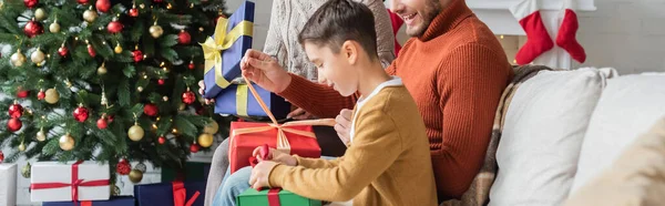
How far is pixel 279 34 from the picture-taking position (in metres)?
2.57

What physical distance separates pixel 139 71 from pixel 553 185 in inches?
77.7

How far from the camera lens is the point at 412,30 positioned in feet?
5.96

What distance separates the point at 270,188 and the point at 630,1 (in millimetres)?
2847

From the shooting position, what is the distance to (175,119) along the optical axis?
3.04m

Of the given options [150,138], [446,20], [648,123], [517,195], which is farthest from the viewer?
[150,138]

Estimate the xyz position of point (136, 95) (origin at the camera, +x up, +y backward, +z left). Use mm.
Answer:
(28, -2949, 769)

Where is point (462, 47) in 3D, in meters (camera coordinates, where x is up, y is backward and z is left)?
(0.12, -1.60, -0.28)

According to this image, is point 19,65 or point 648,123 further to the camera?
point 19,65

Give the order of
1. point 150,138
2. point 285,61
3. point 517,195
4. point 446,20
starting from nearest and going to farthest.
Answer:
point 517,195, point 446,20, point 285,61, point 150,138

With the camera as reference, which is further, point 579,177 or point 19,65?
point 19,65

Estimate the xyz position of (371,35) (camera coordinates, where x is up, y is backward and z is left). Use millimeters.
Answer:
(133, -1488, -78)

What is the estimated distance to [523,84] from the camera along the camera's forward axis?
5.15 feet

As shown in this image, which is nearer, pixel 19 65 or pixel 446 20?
pixel 446 20

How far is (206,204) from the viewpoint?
2.06m

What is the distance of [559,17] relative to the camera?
3.48 meters

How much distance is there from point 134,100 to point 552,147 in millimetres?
1972

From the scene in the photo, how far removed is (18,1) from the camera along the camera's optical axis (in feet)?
9.46

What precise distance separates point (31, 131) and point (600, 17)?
2.69 meters

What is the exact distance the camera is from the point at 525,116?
58.1 inches

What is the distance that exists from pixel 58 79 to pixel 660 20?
2.81m

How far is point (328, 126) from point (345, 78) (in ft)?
1.88

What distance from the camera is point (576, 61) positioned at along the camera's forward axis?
12.0 feet
